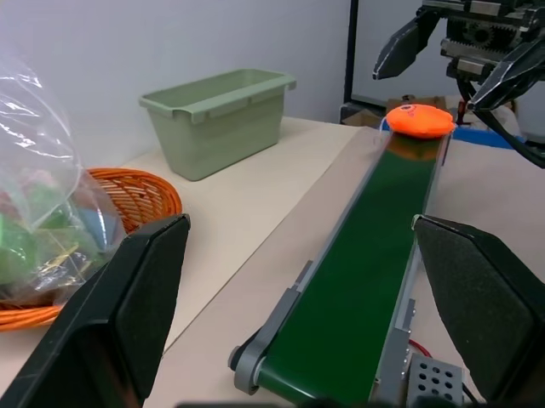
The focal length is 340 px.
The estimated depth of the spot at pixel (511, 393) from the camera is 0.07 m.
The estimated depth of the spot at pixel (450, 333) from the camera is 0.08 m.
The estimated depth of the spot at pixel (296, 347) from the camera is 0.26 m.
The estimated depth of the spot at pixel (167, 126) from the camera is 0.58 m.
